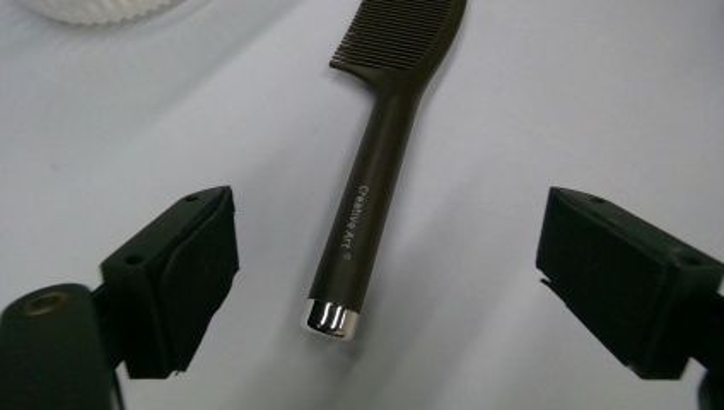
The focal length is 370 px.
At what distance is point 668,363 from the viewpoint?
6.6 cm

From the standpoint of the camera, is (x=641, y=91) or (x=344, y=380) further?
(x=641, y=91)

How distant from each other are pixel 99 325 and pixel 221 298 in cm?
3.2

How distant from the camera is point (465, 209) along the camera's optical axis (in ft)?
0.515

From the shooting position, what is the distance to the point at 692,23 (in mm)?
200

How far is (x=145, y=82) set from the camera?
17.0cm

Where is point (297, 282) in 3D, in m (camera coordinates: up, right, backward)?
(-0.030, -0.025, -0.143)

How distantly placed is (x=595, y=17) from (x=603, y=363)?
6.88 inches

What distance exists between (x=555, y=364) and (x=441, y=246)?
60mm

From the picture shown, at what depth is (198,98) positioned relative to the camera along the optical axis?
169 millimetres

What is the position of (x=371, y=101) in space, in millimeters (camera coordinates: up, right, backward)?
(48, 4, -173)

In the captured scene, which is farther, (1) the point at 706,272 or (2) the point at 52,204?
(2) the point at 52,204

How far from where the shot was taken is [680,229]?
0.520ft

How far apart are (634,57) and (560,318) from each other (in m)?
0.144

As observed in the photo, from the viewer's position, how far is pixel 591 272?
7.8 centimetres

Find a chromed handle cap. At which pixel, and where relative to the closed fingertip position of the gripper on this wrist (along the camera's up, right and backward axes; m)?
(333, 320), offset (-0.035, -0.019, -0.008)

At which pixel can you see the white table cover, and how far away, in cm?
(528, 103), 17.7 cm

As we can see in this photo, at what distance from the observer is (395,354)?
0.136 m

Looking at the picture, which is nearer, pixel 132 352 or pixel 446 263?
pixel 132 352
